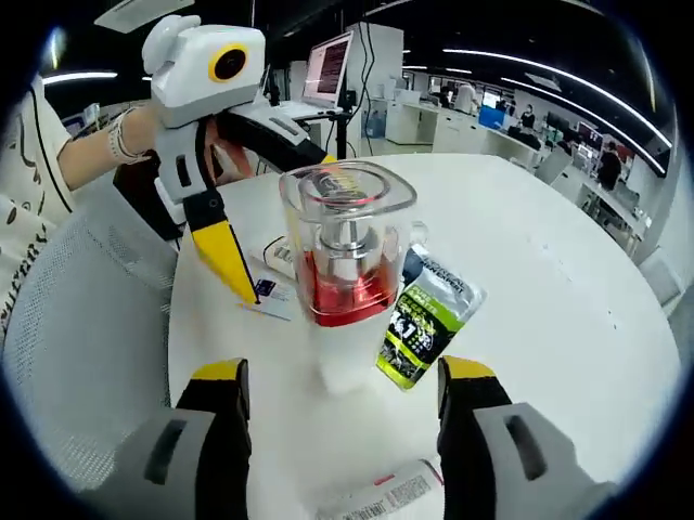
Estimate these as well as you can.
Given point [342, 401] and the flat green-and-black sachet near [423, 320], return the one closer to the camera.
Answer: The closer one is point [342, 401].
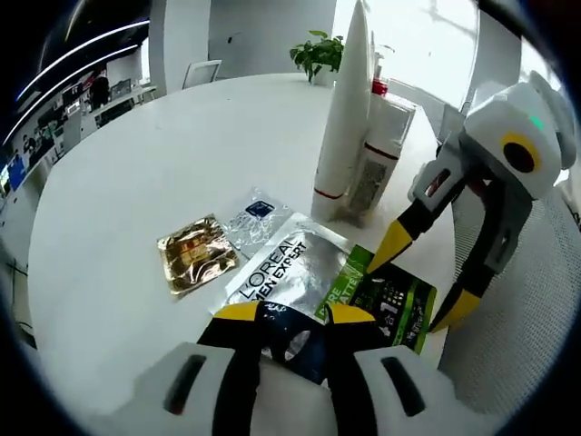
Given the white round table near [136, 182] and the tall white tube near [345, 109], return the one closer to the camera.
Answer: The closer one is the tall white tube.
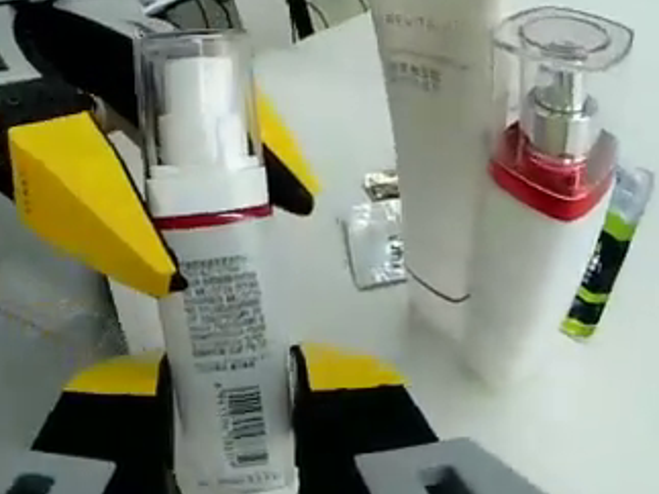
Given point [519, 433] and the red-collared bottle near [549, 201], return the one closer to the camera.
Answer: The closer one is the red-collared bottle near [549, 201].
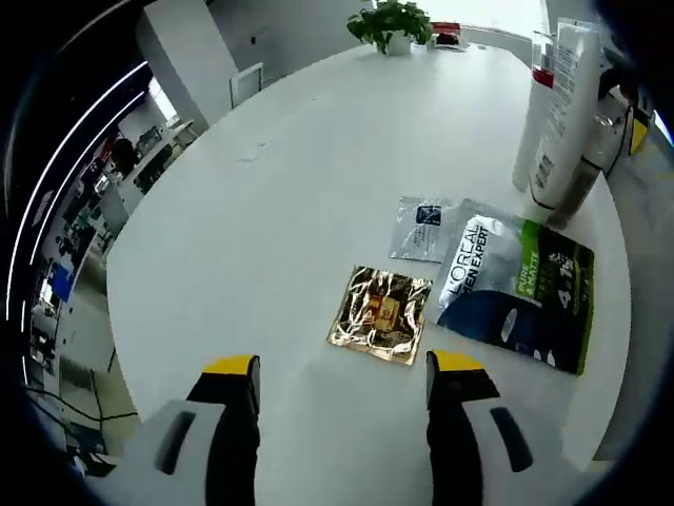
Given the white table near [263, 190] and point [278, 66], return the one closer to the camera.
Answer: The closer one is the white table near [263, 190].
